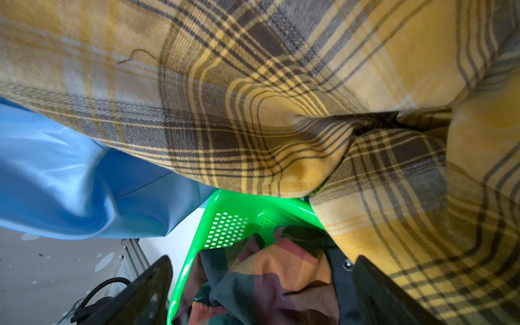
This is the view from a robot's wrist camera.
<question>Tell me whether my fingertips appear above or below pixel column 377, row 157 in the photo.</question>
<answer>below</answer>
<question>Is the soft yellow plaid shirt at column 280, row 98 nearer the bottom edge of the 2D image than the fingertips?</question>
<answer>no</answer>
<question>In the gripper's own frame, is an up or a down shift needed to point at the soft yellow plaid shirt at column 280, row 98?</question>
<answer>up</answer>
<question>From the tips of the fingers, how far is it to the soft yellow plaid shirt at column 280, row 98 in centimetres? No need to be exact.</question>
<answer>13</answer>
